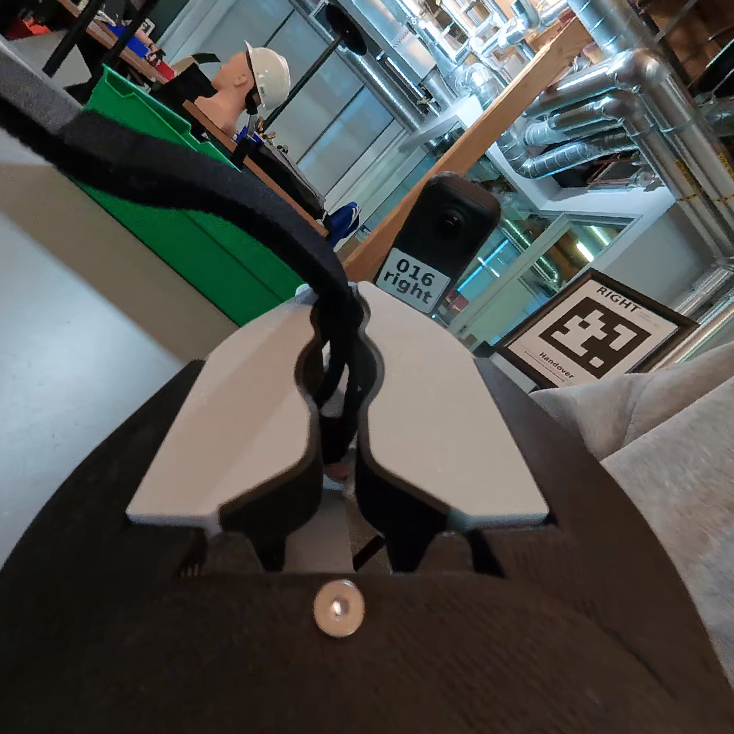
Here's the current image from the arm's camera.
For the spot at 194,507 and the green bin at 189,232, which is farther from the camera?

the green bin at 189,232

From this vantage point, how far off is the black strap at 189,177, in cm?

about 8.3cm

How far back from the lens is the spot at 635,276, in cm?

about 306.7cm

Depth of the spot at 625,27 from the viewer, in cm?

about 222.8cm

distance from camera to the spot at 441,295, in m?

about 0.259m

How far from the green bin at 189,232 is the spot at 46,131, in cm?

about 35.3cm

